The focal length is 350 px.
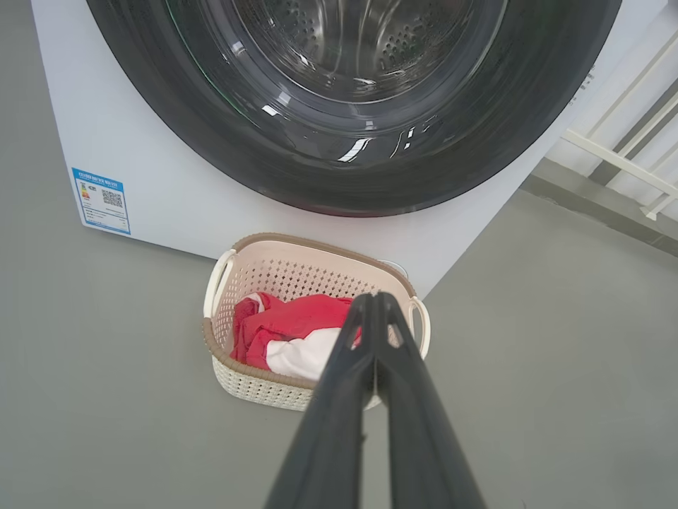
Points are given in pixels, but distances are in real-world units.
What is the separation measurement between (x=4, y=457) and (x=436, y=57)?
0.63m

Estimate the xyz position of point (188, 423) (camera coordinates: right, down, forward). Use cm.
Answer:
(-18.5, 21.0, 45.1)

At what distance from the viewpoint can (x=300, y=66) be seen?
407mm

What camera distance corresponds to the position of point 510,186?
44.8cm

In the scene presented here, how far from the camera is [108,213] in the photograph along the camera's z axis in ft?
1.79

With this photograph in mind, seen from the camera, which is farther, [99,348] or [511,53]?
[99,348]

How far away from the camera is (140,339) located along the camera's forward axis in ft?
1.65

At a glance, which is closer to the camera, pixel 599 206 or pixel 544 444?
pixel 544 444

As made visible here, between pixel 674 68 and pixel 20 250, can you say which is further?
pixel 674 68

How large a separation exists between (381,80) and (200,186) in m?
0.28

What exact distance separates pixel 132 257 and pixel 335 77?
0.43 m

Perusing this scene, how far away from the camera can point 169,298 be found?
557 mm

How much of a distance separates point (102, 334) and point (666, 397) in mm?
1138

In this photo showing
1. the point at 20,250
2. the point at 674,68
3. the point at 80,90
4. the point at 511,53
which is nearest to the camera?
the point at 511,53

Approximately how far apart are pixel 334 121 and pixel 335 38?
91 mm

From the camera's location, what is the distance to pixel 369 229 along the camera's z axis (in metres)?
0.53

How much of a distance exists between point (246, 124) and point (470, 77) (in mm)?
250

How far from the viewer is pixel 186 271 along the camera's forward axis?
595mm

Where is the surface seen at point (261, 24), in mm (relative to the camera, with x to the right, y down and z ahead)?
(-84, -252, 380)

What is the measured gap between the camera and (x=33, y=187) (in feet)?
2.03

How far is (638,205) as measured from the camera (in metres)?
1.42

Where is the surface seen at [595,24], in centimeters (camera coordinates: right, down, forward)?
(22.2, -20.0, 26.7)

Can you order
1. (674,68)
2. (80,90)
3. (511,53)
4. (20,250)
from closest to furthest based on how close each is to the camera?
1. (511,53)
2. (80,90)
3. (20,250)
4. (674,68)
